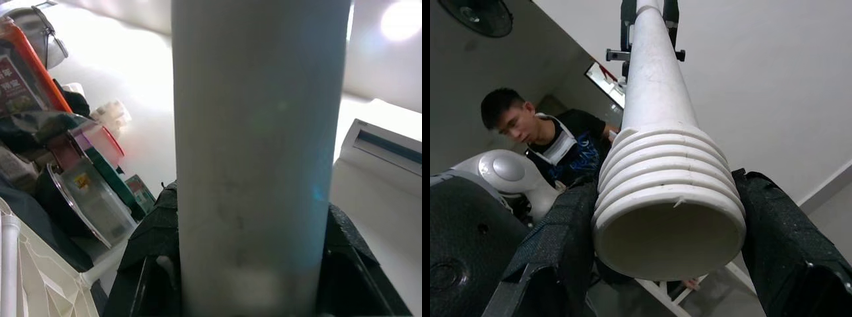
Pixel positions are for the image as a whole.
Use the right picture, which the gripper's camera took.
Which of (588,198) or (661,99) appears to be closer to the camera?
(588,198)

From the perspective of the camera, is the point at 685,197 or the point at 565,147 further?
the point at 565,147

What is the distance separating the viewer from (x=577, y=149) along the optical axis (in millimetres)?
1088

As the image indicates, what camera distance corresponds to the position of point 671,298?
943mm

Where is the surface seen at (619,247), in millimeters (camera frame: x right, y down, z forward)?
(-7, 28, 82)

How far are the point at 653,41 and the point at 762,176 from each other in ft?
0.47

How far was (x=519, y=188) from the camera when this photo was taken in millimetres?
316

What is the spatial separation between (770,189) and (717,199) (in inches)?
0.85

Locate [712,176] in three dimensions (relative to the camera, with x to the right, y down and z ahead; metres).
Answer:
(0.019, 0.005, 0.073)

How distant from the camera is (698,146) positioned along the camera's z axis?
7.9cm

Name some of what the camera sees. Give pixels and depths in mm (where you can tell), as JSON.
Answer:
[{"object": "leg", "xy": [668, 228]}, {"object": "person", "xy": [545, 139], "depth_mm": 1027}]

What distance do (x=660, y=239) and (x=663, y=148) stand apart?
3.1cm

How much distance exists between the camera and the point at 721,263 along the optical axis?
8.6cm

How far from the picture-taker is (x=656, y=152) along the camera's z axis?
0.07 meters

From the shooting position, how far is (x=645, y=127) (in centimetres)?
8.3

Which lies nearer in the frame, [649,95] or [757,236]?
[757,236]

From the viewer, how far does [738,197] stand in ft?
0.25

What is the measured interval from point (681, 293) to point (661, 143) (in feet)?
3.21
